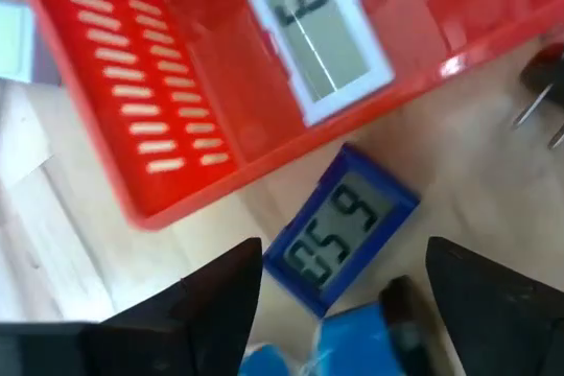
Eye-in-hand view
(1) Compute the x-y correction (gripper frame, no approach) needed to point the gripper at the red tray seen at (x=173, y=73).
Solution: 6.7 cm to the left; 5.4 cm up
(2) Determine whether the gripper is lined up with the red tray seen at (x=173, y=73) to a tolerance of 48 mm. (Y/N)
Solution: N
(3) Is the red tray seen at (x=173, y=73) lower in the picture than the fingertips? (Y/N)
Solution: N
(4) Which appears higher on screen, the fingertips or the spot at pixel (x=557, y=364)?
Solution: the fingertips
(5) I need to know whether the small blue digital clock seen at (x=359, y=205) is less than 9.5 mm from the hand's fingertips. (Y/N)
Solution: N
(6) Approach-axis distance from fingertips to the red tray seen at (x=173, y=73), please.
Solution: 4.7 cm
